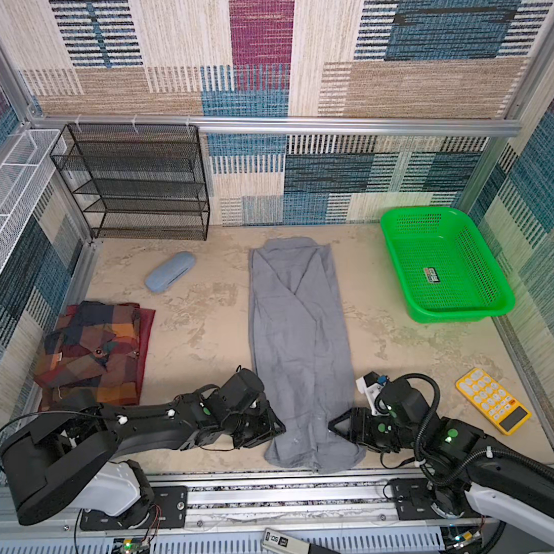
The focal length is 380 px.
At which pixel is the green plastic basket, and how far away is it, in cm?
(444, 272), 111.5 cm
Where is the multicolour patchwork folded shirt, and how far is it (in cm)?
(62, 347), 91.9 cm
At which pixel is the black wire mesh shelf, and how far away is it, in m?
(130, 182), 1.138 m
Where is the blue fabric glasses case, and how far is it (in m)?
(179, 264), 1.113 m
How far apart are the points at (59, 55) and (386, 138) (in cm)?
82.1
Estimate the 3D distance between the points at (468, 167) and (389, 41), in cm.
47.3
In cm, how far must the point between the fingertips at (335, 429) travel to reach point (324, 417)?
3.3
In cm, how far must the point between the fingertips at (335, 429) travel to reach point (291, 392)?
12.4
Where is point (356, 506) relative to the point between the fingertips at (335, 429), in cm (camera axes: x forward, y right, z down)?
-6.6, 2.9, 12.3
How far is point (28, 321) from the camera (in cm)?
94.8
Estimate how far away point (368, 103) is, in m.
0.963
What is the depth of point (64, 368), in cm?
89.0
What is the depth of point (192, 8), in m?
0.778
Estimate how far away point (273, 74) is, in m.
0.895
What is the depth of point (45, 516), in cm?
44.1
